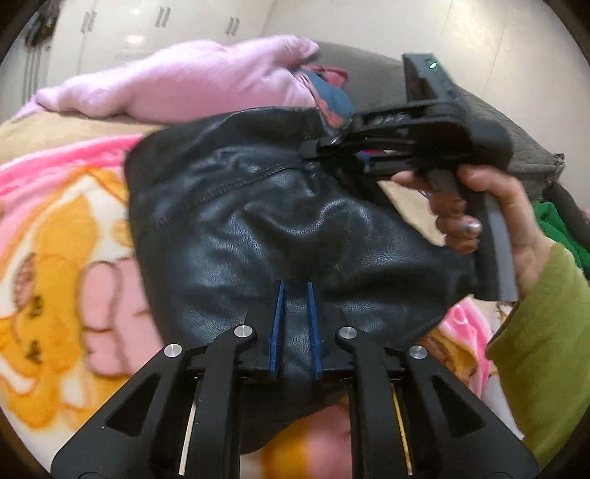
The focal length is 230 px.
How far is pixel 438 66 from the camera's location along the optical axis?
121 mm

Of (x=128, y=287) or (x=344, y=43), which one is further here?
(x=344, y=43)

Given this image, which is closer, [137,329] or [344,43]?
[137,329]

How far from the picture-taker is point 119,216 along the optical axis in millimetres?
241

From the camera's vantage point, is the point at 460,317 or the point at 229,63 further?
the point at 229,63

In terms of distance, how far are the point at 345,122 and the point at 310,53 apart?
0.38 m

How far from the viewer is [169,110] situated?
0.53 m

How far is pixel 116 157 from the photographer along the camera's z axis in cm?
32.2

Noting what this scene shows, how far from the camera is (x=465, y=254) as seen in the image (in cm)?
12.8

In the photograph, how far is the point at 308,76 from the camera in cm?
79.4

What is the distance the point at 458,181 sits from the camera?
133mm

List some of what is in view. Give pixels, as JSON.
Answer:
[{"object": "green sleeve", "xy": [546, 350]}, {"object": "pink blanket", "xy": [66, 258]}, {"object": "black leather jacket", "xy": [258, 228]}]

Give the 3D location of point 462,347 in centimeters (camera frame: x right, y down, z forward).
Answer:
(24.5, 16.5, 23.5)

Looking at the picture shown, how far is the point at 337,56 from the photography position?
119.6cm

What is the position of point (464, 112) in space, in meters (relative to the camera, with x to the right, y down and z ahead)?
(0.107, -0.077, 0.098)

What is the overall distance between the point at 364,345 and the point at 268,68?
0.77m

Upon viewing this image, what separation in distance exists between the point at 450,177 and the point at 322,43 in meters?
1.91

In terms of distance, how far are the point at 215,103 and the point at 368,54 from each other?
1.21m
